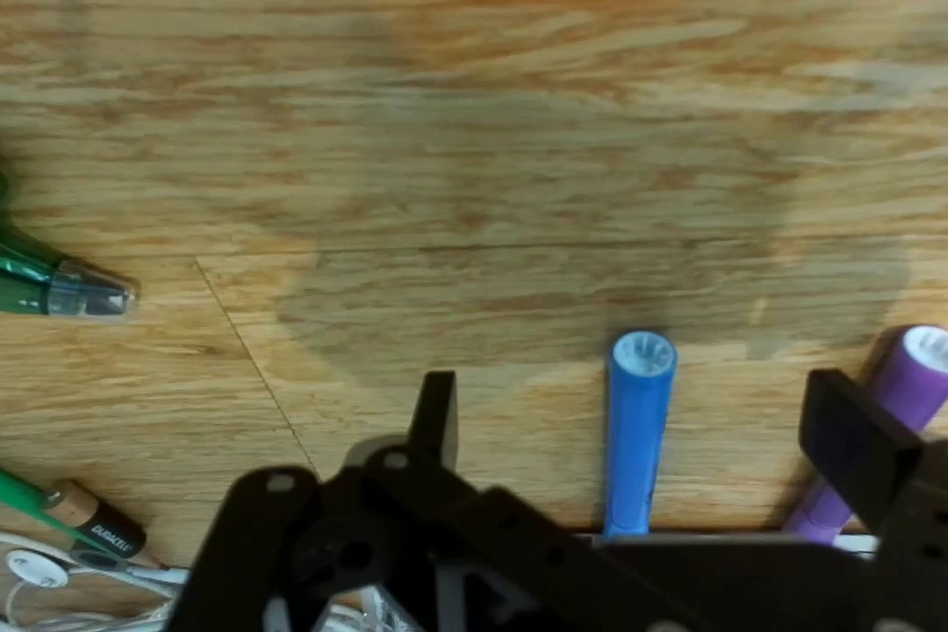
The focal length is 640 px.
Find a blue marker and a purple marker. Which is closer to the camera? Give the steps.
Blue marker: at (636, 431), depth ≈ 19.3 cm
Purple marker: at (912, 386), depth ≈ 17.2 cm
Depths: 17.2 < 19.3
Answer: purple marker
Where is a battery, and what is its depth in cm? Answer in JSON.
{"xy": [101, 523], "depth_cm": 27.6}
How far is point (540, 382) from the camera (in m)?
0.20
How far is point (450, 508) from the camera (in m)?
0.10
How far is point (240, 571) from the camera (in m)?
0.09
